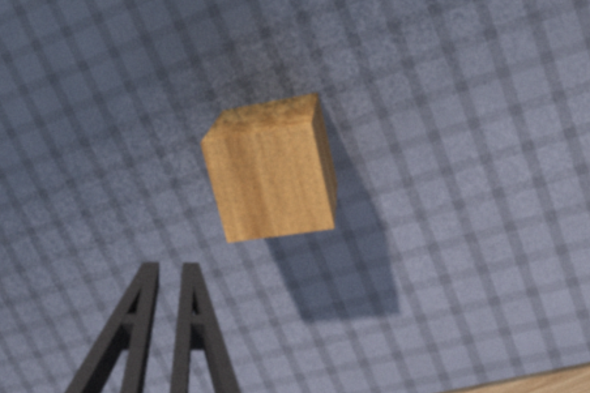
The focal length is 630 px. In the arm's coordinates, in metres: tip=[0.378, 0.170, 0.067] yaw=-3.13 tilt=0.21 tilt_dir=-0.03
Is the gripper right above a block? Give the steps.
Block: at (272, 169)
Spot straight below the gripper: (240, 138)
Error right in the picture ≈ 0.012 m
Error up in the picture ≈ -0.011 m
Picture right, in the arm's axes = (cos(yaw), sin(yaw)) = (cos(-3.13), sin(-3.13)) = (-1.000, -0.012)
Picture up, in the arm's axes = (-sin(yaw), cos(yaw)) = (0.012, -1.000)
Move = error right × picture right + error up × picture up = 0.012 × (-1.000, -0.012) + (-0.011) × (0.012, -1.000) = (-0.012, 0.011) m
Target = tip + move = (0.378, 0.170) + (-0.012, 0.011) = (0.366, 0.181) m
Length of the move = √((-0.012)² + 0.011²) = 0.016 m
Lined up (within 0.02 m)? 0.016 < 0.02, so yes
